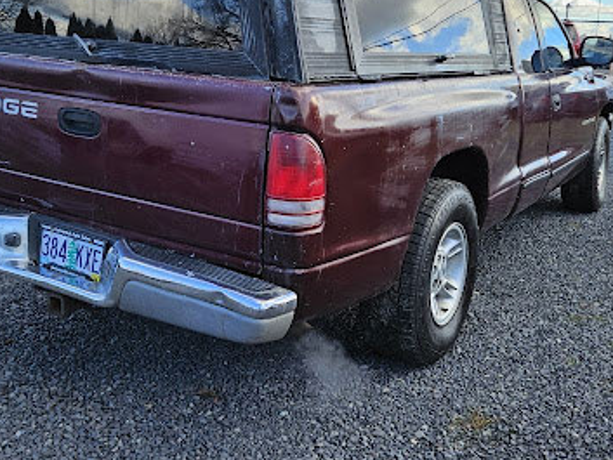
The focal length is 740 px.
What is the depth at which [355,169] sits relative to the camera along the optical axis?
2.59 m

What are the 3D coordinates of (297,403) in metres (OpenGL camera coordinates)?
(-0.03, -0.67, -2.98)

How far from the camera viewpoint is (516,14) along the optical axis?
442 cm

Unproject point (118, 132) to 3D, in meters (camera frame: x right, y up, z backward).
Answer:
(-0.67, 0.35, -2.63)

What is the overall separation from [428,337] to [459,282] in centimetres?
44

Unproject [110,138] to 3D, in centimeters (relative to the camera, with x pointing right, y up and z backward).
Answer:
(-71, 33, -265)

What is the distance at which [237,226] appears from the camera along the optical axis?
2.48 metres

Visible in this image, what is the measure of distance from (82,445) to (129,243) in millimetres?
701

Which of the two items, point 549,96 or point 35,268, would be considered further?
point 549,96

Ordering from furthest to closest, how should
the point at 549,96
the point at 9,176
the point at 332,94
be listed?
the point at 549,96, the point at 9,176, the point at 332,94

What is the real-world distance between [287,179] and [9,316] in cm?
193

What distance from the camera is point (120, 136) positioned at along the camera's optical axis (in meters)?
2.63

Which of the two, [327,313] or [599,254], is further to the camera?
[599,254]

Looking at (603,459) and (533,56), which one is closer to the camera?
(603,459)

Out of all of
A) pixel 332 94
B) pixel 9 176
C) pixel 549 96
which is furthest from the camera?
pixel 549 96

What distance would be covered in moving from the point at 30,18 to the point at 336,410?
201 cm

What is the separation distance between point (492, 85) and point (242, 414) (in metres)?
2.02

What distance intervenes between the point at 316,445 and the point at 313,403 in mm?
288

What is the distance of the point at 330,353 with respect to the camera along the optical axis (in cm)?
340

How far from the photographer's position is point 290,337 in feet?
11.2

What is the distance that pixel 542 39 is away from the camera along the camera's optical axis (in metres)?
4.88

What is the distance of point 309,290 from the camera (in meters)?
2.53

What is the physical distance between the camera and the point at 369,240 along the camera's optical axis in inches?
108
